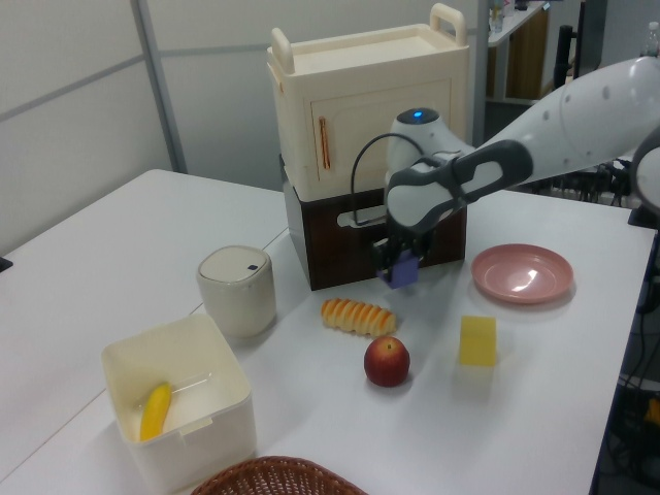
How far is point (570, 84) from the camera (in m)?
0.770
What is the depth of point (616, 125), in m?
0.712
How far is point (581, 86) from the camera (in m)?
0.746
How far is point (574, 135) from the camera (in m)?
0.751
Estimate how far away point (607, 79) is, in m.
0.715
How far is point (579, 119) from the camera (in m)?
0.740
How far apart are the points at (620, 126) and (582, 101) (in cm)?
5.4
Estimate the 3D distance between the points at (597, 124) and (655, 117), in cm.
6.0
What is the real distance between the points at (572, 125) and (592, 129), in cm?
2.5
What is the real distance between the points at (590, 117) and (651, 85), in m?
0.070
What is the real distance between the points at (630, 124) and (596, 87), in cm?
5.9
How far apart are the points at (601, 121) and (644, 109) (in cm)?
4.6
